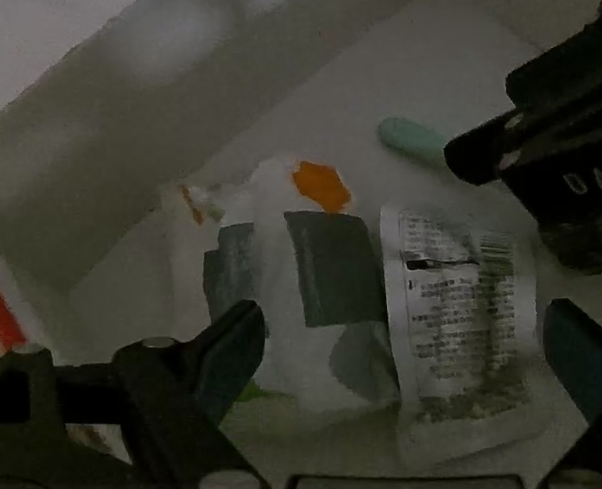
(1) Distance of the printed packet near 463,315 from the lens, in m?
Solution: 0.234
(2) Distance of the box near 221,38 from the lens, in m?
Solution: 0.241
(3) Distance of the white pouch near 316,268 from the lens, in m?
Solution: 0.222
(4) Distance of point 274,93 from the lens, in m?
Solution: 0.295
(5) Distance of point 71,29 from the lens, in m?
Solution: 0.349
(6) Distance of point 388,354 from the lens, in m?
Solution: 0.232
